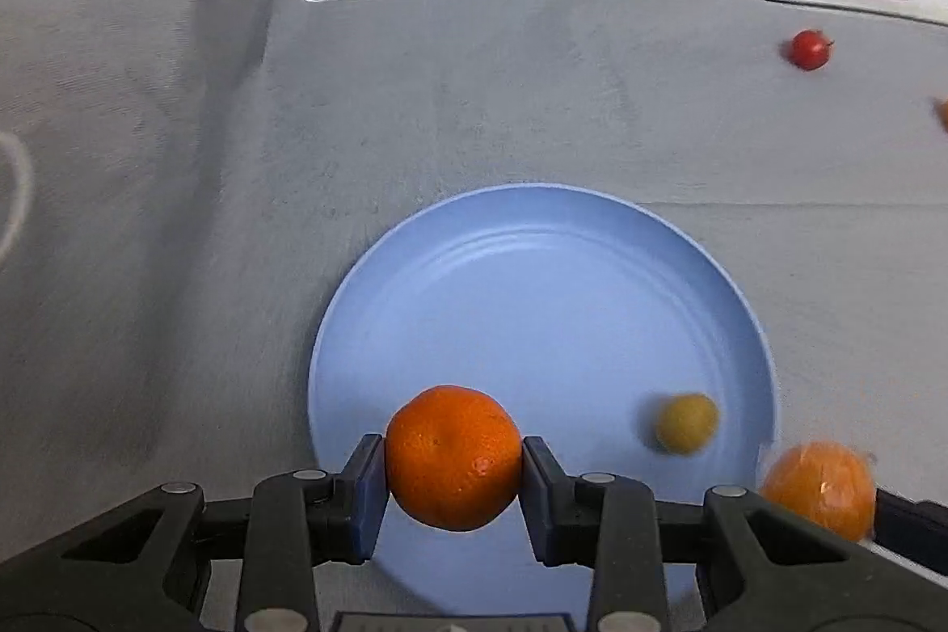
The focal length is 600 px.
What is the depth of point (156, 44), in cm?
22.3
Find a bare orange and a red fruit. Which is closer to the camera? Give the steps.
Bare orange: pixel (453, 451), depth ≈ 12.9 cm
Red fruit: pixel (807, 50), depth ≈ 35.6 cm
Depths: 12.9 < 35.6
Closer: bare orange
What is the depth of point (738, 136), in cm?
33.5
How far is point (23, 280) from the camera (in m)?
0.157
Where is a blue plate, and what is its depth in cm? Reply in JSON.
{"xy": [570, 305], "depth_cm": 27.1}
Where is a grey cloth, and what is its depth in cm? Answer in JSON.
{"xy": [224, 134], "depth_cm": 29.3}
